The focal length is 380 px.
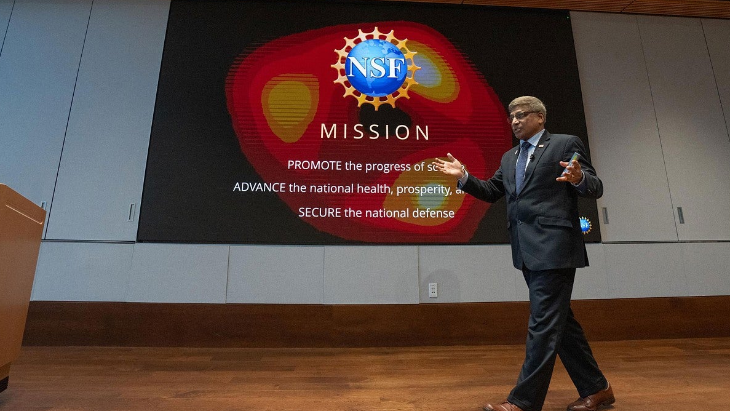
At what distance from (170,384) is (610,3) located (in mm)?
4906

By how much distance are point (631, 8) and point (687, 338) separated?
3.21m

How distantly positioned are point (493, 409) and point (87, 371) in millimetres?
2361

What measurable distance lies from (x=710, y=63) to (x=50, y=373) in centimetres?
610

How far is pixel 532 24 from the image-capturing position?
12.3ft

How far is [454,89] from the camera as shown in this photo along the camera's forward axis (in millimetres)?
3532

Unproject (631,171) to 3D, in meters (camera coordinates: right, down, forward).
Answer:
(2.49, -0.32, 3.49)

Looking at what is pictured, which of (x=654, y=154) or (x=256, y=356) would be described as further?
(x=654, y=154)

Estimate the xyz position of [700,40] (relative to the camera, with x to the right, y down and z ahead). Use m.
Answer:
(3.50, -1.72, 3.83)

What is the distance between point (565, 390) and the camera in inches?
78.4

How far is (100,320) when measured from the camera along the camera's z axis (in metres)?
3.06

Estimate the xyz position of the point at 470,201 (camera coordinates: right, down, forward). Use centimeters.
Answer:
(93, -4, 332)

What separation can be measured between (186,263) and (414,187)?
2.00 meters

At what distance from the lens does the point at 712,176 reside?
3533 mm

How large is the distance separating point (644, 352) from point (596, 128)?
6.52ft

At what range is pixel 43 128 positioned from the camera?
339 cm

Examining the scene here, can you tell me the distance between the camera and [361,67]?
351cm

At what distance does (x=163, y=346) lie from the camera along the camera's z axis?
120 inches

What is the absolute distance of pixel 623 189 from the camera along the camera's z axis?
3.44 metres

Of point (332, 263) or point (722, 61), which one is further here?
point (722, 61)
